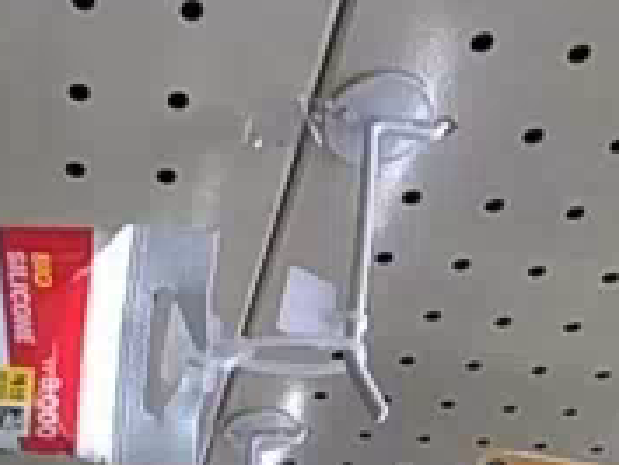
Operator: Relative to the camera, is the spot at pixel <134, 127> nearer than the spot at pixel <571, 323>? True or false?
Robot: true
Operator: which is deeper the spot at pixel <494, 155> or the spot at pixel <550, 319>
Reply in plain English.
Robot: It would be the spot at pixel <550, 319>.
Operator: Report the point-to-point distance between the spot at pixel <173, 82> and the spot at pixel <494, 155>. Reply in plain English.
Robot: Estimated: 108 mm.
